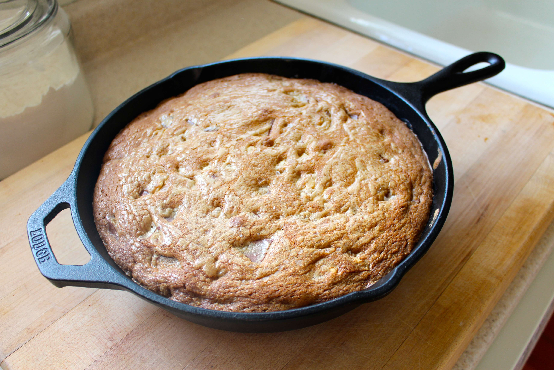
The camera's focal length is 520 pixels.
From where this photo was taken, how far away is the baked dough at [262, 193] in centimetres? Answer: Approximately 44.2 cm.
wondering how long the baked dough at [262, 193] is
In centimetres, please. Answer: Approximately 28.5 cm.
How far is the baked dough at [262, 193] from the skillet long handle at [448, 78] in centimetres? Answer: Approximately 22.2 cm.
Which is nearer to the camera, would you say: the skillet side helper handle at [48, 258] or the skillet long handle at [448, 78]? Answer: The skillet side helper handle.
